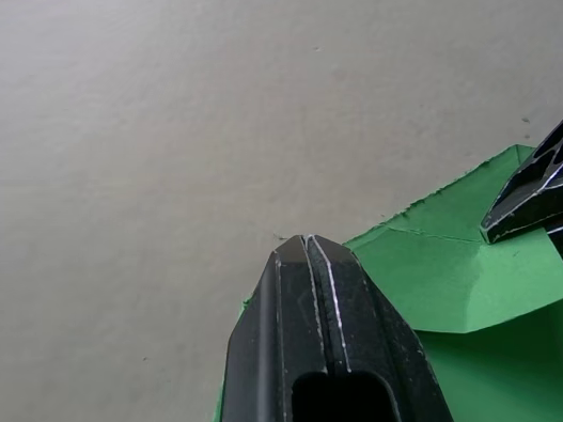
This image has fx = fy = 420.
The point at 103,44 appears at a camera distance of 15.1cm.
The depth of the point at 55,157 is 12.1cm.
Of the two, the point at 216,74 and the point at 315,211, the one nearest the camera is the point at 315,211.
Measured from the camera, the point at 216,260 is 10.6cm away.
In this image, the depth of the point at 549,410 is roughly 8.8cm.
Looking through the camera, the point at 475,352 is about 9.2cm away.
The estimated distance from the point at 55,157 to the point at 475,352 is 12.2cm.
